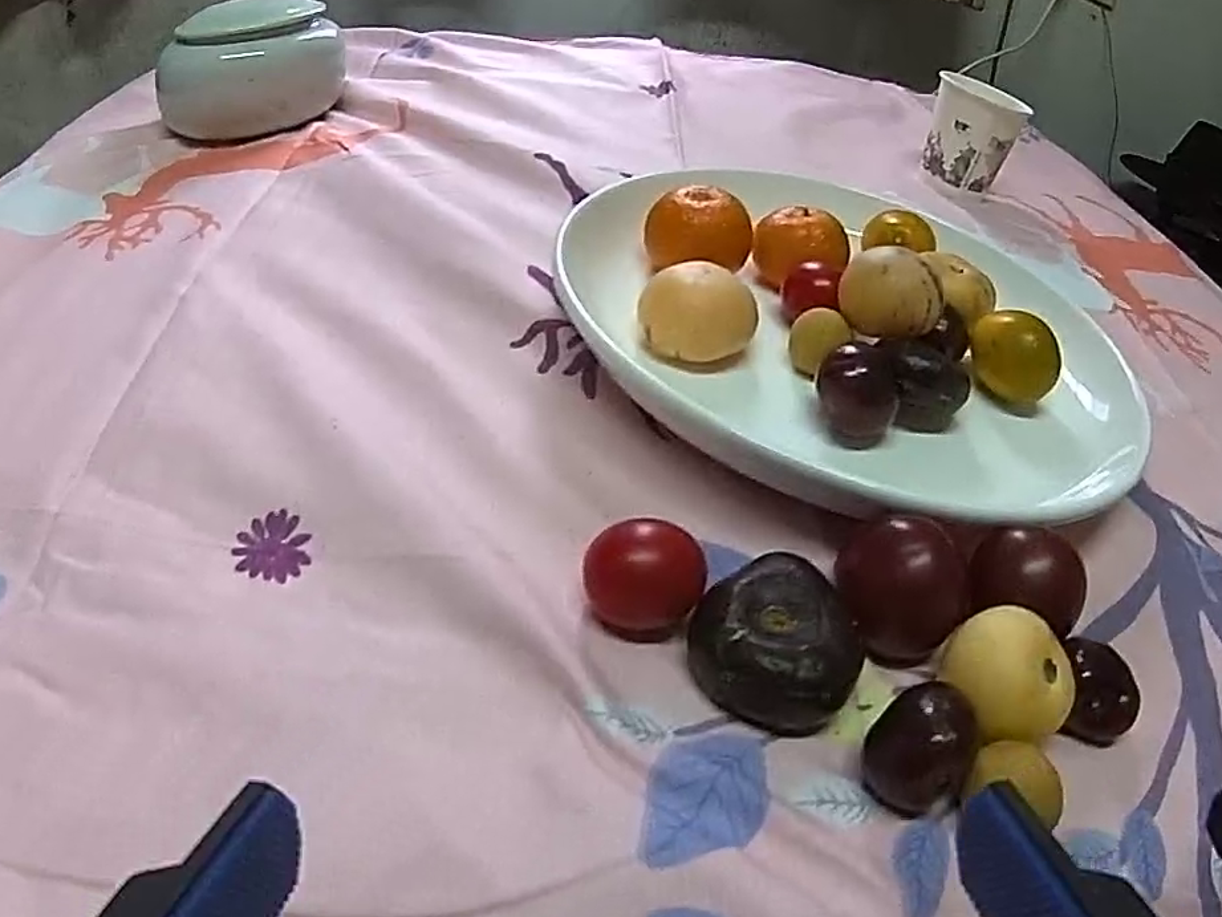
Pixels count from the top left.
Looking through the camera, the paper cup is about 473 mm away.
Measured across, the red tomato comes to 32 mm.
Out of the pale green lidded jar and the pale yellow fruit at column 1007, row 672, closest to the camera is the pale yellow fruit.
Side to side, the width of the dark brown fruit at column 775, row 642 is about 44 mm.
